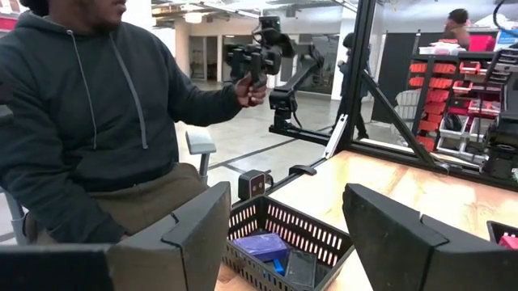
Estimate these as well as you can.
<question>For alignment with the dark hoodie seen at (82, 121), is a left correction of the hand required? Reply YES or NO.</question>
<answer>YES</answer>
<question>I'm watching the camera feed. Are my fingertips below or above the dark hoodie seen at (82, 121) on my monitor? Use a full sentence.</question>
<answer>In the frame, the fingertips are below the dark hoodie seen at (82, 121).</answer>
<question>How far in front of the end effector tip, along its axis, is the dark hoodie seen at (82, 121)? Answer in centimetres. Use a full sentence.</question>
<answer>Measured along the approach axis, the fingertips are short of the dark hoodie seen at (82, 121) by 31.6 centimeters.</answer>
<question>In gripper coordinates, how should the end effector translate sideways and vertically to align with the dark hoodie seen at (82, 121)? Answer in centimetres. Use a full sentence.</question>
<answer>The in-plane displacement from the gripper axis to the dark hoodie seen at (82, 121) amounts to 30.1 centimeters to the left and 5.5 centimeters down.</answer>
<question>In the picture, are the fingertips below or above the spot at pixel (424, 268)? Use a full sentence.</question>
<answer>The fingertips appear above the spot at pixel (424, 268) in the picture.</answer>
